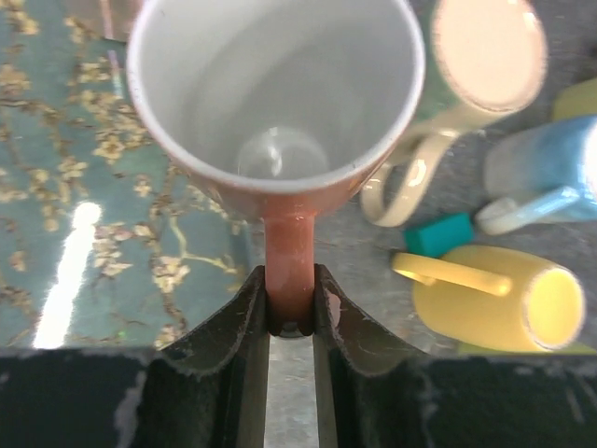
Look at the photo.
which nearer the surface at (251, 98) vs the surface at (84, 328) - The surface at (251, 98).
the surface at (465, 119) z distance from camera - 21 cm.
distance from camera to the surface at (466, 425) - 3 cm.
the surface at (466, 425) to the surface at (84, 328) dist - 28 cm.
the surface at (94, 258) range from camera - 26 cm.
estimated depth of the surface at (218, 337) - 9 cm.
